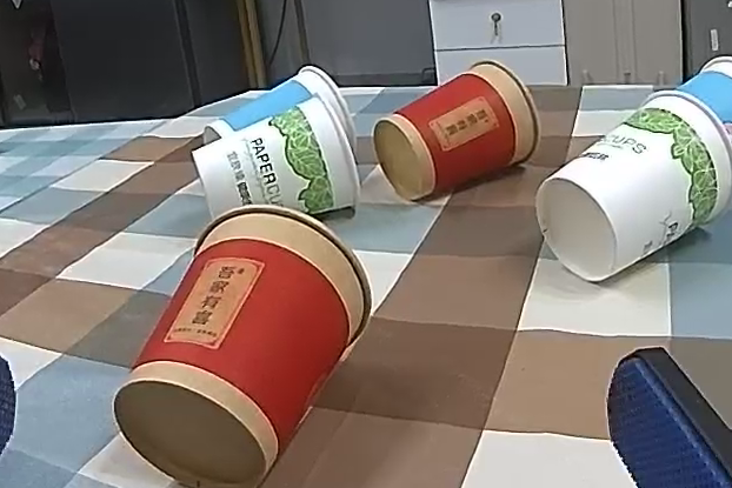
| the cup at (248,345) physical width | 5.8 cm |
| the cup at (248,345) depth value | 21.5 cm |
